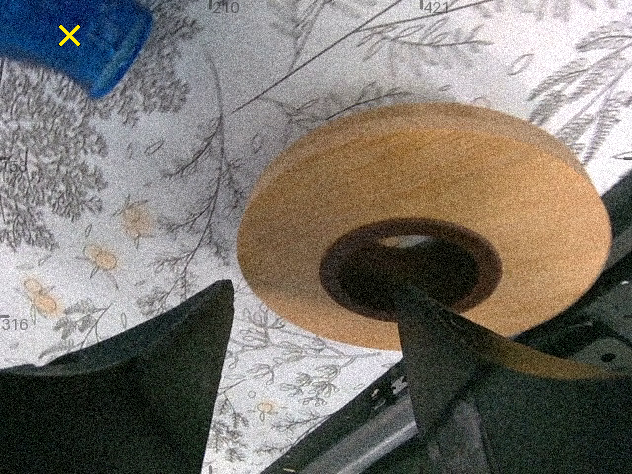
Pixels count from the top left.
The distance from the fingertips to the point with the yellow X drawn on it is 0.108 metres.
